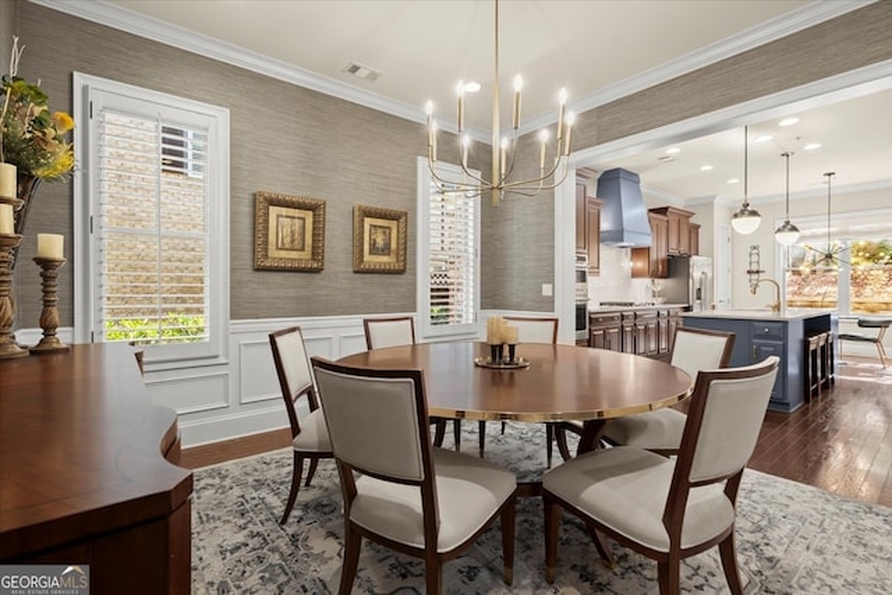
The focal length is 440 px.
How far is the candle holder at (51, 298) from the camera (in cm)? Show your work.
Endpoints: (52, 258), (49, 352)
True size ≈ 35.6 cm
Apparent size = √((52 - 49)² + (352 - 258)²) = 94 px
Depth = focal length × true size / apparent size = 440 × 35.6 / 94 = 166.6 cm
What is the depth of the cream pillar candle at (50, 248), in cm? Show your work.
Endpoints: (36, 247), (64, 247)
True size ≈ 10.4 cm
Apparent size = 64 - 36 = 28 px
Depth = focal length × true size / apparent size = 440 × 10.4 / 28 = 163.4 cm
